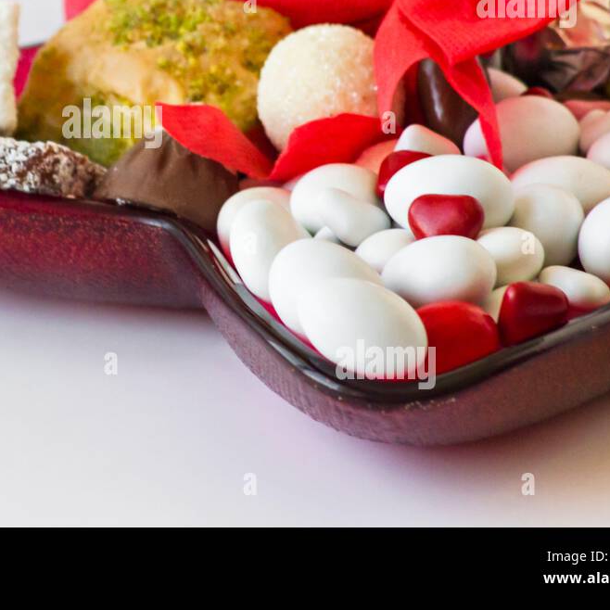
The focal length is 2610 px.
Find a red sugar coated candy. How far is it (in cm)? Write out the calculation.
Location: (458, 334)
Edge pixels: (417, 314), (499, 348)
Span in the image = sqrt((499 - 417)**2 + (348 - 314)**2) = 89 px
Physical span ~ 1.6 cm
Depth = focal length * physical span / span in the image = 2610 * 1.6 / 89 = 46.9 cm
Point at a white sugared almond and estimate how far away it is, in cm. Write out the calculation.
Location: (451, 184)
Edge pixels: (387, 184), (513, 188)
Span in the image = sqrt((513 - 387)**2 + (188 - 184)**2) = 126 px
Physical span ~ 2.4 cm
Depth = focal length * physical span / span in the image = 2610 * 2.4 / 126 = 49.7 cm
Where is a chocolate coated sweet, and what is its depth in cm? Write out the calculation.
Location: (169, 181)
Edge pixels: (108, 170), (233, 193)
Span in the image = sqrt((233 - 108)**2 + (193 - 170)**2) = 127 px
Physical span ~ 2.5 cm
Depth = focal length * physical span / span in the image = 2610 * 2.5 / 127 = 51.4 cm
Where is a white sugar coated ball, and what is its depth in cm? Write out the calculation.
Location: (315, 79)
Edge pixels: (260, 116), (372, 43)
Span in the image = sqrt((372 - 260)**2 + (116 - 43)**2) = 134 px
Physical span ~ 2.7 cm
Depth = focal length * physical span / span in the image = 2610 * 2.7 / 134 = 52.6 cm
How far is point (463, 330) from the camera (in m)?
0.465
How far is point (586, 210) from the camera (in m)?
0.502
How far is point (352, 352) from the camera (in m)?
0.459
